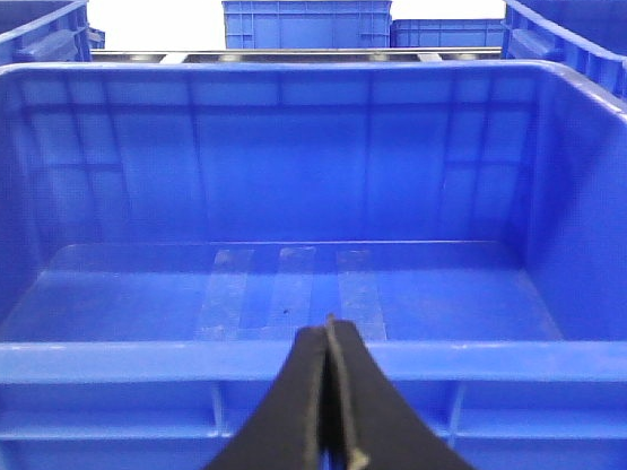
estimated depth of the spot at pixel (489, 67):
0.403 metres
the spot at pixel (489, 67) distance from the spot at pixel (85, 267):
0.356 metres
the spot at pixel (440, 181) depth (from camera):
0.448 metres
